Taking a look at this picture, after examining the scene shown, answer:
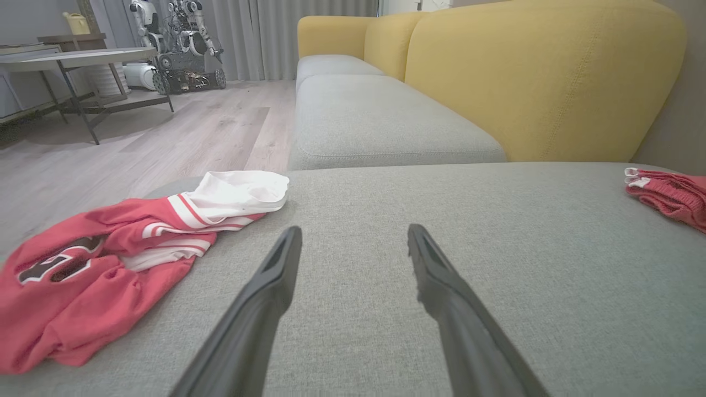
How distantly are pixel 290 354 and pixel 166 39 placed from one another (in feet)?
12.386

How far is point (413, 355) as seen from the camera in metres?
0.201

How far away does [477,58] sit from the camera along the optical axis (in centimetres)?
86.0

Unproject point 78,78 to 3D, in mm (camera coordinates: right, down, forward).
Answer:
(-2558, -1229, 2345)

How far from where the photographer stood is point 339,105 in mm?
871

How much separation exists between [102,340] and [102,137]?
6.734 ft

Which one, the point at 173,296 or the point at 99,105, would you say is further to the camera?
the point at 99,105

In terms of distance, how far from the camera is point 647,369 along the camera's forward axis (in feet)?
0.636

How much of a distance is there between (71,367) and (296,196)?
27.3 cm

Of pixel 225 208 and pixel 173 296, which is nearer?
pixel 173 296

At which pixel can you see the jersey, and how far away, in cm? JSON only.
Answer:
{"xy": [111, 264], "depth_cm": 22.7}

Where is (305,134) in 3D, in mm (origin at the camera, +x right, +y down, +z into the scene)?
(-124, -200, 704)

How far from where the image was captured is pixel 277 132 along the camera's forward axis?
1.753 m

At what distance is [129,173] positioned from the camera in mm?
1224

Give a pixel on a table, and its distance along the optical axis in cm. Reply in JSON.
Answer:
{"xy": [78, 57], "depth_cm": 133.2}

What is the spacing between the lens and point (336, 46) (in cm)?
255.2

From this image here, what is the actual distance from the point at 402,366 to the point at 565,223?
281 mm

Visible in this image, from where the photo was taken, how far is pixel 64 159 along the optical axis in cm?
135.0

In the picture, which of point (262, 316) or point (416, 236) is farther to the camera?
point (416, 236)
